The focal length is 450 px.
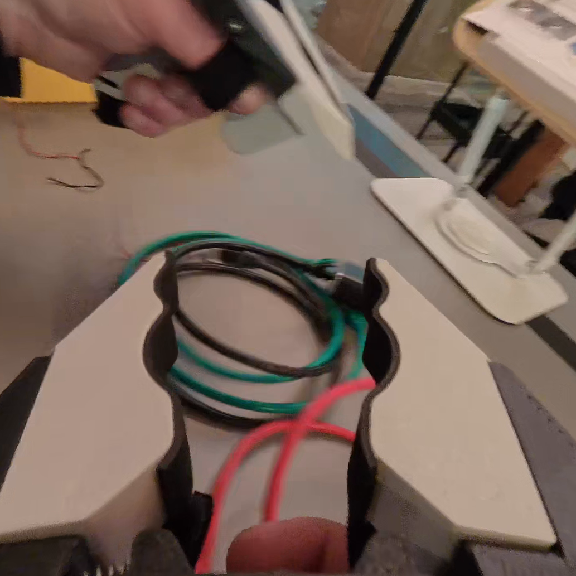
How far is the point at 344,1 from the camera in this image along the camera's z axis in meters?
3.361

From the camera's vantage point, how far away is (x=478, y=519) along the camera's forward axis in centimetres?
6.3

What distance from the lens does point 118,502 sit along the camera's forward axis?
0.062m

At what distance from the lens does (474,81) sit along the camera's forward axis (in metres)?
4.713

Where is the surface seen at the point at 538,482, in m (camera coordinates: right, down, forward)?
(0.037, 0.030, 0.069)

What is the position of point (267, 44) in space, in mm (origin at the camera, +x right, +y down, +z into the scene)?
(-10, -107, 204)

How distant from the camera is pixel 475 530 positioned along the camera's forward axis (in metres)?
0.062

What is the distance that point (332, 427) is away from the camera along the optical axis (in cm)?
27.3

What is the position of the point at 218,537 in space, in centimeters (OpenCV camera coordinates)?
(-3.5, 12.2, 21.2)

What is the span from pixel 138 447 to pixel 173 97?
0.219 m

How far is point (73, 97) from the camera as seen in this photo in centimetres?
41.1

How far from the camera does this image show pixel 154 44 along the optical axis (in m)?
0.222

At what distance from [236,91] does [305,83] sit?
0.117 ft

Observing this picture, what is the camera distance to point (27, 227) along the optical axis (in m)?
0.296
